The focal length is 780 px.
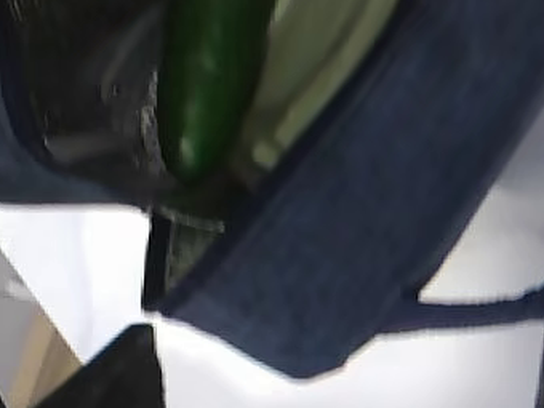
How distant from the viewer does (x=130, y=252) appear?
513 millimetres

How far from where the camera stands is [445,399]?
1.104 ft

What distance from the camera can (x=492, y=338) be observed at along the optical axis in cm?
32.4

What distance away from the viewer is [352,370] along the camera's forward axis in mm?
374

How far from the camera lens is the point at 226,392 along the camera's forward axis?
435 millimetres

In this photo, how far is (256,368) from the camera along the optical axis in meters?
0.419

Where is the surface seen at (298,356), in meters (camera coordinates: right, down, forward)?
(0.008, 0.044, 0.229)

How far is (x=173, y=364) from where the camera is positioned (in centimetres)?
47.0

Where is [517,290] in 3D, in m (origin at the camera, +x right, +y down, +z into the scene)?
(0.102, 0.036, 0.318)

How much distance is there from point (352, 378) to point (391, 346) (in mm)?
27

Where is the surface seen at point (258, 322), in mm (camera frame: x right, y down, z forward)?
(-4, 33, 222)

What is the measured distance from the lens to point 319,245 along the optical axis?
212mm

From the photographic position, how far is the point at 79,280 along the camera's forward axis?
55.2 centimetres
